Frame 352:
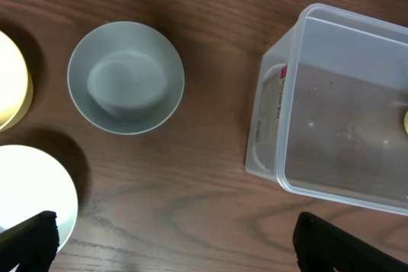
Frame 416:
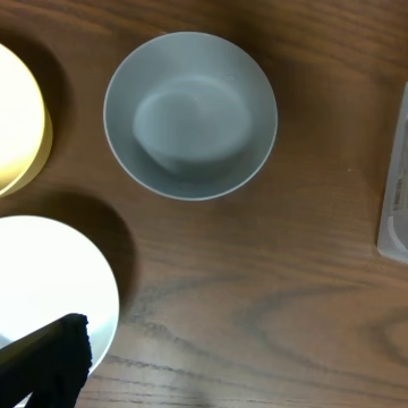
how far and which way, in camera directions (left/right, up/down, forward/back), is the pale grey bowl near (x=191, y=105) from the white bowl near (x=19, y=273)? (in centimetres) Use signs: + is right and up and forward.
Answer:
12.3, 13.2, 2.9
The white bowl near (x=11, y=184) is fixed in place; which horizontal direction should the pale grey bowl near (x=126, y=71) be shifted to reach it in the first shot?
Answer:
left
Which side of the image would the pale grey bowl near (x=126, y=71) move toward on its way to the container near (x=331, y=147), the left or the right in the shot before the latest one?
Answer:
right
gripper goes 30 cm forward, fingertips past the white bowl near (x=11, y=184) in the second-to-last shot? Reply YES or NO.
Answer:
YES
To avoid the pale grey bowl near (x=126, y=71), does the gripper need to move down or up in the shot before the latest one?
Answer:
down
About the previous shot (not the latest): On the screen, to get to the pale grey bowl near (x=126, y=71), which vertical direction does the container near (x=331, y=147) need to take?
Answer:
up
